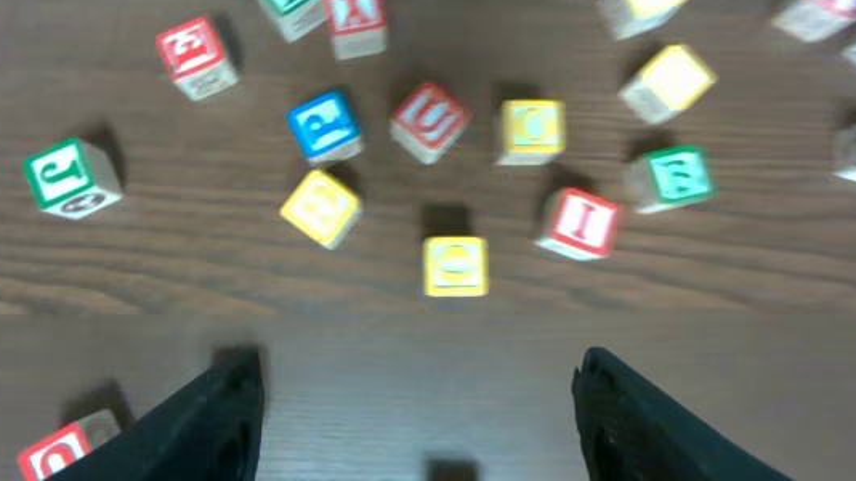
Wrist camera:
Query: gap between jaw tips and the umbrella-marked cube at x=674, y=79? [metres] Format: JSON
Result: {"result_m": 0.267}
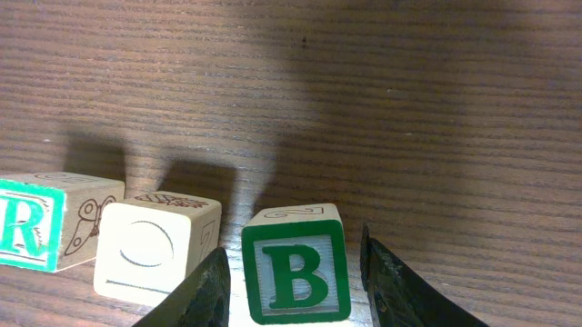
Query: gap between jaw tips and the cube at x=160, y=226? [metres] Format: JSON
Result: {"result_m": 0.042}
